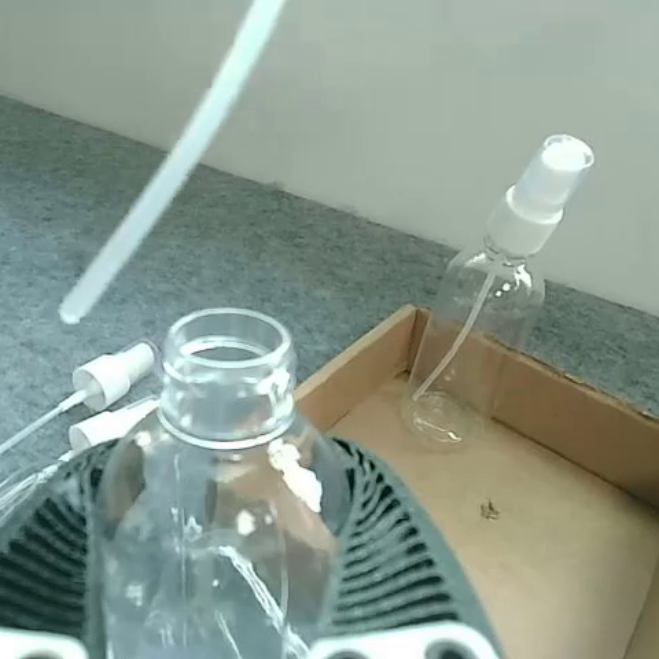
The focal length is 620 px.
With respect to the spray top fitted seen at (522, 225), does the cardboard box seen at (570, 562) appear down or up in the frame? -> down
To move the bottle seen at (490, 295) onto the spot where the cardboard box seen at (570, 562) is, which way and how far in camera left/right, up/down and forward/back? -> 32mm right, then 108mm down, then 0mm forward
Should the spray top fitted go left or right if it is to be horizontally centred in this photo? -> left
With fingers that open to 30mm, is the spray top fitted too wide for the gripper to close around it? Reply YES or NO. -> NO
